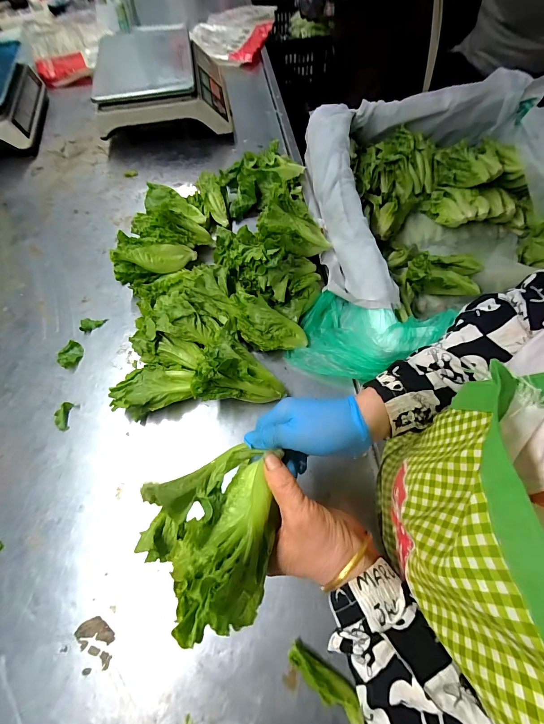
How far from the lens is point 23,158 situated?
0.810 meters

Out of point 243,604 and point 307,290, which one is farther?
point 307,290

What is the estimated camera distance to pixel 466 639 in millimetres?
176

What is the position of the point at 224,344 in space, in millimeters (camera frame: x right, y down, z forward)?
(-66, -24, 437)

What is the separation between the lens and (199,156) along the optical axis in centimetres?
76.8

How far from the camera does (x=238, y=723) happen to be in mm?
320

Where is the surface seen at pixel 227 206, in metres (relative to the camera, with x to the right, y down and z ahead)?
(-0.091, -0.322, 0.648)

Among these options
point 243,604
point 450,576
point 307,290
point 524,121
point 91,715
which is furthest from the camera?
point 524,121

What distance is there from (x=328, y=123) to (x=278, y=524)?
722 mm

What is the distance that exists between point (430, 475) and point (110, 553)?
0.390 m

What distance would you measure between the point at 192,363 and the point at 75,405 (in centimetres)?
19.3

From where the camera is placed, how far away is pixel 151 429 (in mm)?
480

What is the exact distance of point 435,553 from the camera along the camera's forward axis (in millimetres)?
190

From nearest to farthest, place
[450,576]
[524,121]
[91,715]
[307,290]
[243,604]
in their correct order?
[450,576]
[243,604]
[91,715]
[307,290]
[524,121]

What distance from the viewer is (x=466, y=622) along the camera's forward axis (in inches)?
7.05

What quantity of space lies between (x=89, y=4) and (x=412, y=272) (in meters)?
2.008

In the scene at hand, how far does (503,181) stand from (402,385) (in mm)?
583

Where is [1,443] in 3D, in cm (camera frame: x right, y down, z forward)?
(-39.7, 12.0, 46.0)

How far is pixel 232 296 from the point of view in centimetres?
48.0

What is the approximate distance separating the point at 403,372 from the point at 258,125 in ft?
2.725

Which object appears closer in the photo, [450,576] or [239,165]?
[450,576]

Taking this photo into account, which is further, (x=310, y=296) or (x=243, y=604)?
(x=310, y=296)

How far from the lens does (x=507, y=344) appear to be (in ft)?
0.959
